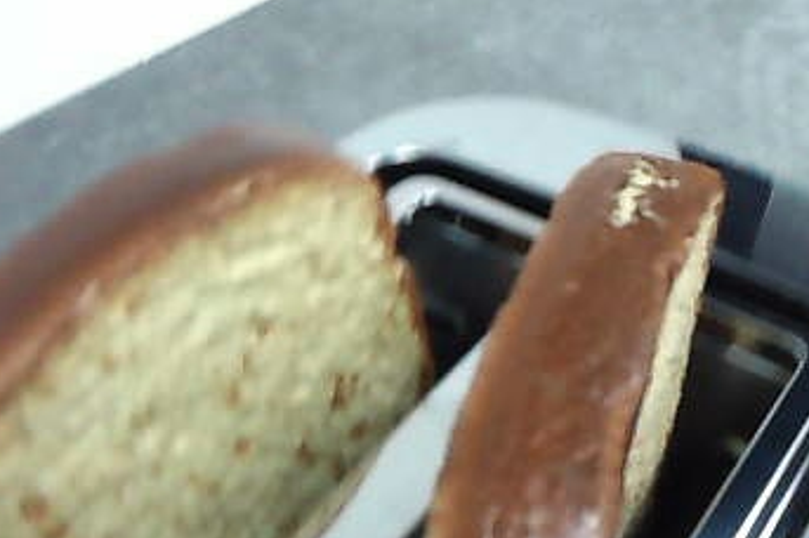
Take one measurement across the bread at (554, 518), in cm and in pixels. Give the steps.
Physical size ≈ 1.7 cm
Edge pixels: (436, 488), (621, 536)
Size in the image = √((621 - 436)² + (536 - 488)²) = 191 px
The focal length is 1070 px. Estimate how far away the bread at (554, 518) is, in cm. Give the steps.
Distance = focal length · physical size / size in the image = 1070 · 1.7 / 191 = 9.5 cm
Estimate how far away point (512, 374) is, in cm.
9.8
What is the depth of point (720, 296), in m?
0.219
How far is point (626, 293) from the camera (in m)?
0.104
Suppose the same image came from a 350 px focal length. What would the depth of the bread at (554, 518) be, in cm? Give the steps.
Distance = focal length · physical size / size in the image = 350 · 1.7 / 191 = 3.1 cm
